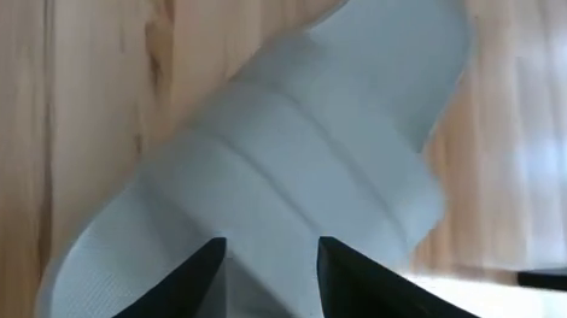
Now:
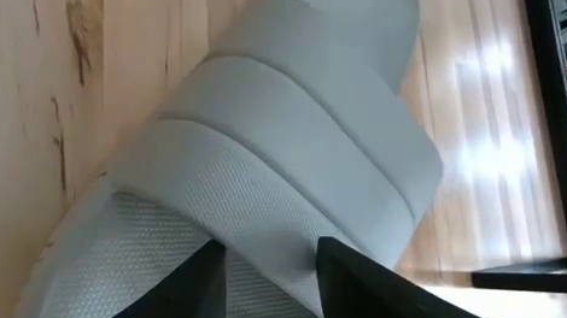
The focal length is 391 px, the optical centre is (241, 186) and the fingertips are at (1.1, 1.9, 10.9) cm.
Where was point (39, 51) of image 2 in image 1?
[123, 68]
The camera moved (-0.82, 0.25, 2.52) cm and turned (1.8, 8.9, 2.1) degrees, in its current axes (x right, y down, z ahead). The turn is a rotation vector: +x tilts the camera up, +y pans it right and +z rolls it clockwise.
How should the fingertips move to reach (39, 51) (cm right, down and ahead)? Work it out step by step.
In image 1: (123, 68)
Lens distortion: small
Corrected for the turn = (123, 68) rotated by (-1.8, -8.9, -2.1) degrees = (50, 80)
Disparity in y = 80 - 51 = 29 px
Pixels from centre = 80 - 186 = -106 px
Depth = (focal length * move down - pixels from centre * move ahead) / disparity = (391 * 0.25 - (-106) * 2.52) / 29 = (97.75 - (-267.12)) / 29 = 364.87 / 29 = 12.6 cm
Right of the camera = (x - centre x) * depth / focal length = (39 - 241) * 12.6 / 391 = -6.5 cm
Down from the camera = (y - centre y) * depth / focal length = (51 - 186) * 12.6 / 391 = -4.4 cm
From the fingertips = (right, down, depth) - fingertips = (-6.5, -4.4, 12.6) - (1.1, 1.9, 10.9) = (-7.6, -6.3, 1.7) cm
If I closed now, would that point be between the fingertips? no
